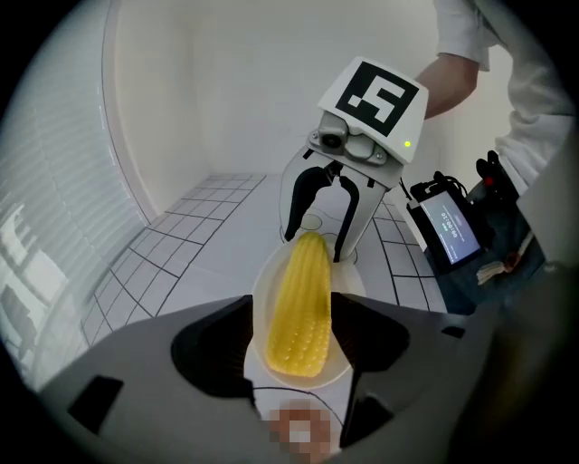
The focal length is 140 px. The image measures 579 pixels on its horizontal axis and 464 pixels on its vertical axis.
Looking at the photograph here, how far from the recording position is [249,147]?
0.393m

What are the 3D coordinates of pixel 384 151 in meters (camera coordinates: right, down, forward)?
(0.086, -0.072, 0.101)

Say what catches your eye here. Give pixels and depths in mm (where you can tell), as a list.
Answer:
- plate [261,304]: 136 mm
- corn cob [300,300]

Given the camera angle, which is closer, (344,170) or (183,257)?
(344,170)

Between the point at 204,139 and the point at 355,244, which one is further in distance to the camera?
the point at 204,139

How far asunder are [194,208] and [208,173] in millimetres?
230

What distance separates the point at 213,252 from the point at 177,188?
0.299m

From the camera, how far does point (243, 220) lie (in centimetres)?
25.5

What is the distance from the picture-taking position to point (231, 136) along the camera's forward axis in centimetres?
37.3

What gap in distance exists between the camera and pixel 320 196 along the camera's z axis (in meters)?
0.320

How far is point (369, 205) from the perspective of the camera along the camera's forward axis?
121 millimetres

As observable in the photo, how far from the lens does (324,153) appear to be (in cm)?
13.1

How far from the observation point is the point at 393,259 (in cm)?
18.1

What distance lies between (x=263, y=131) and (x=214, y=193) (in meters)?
0.235

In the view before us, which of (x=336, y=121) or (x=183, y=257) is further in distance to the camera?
(x=183, y=257)

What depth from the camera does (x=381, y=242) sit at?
0.684 feet

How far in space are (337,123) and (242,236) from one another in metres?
0.205

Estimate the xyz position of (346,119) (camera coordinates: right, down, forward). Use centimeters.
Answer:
(4.7, -9.3, 9.1)
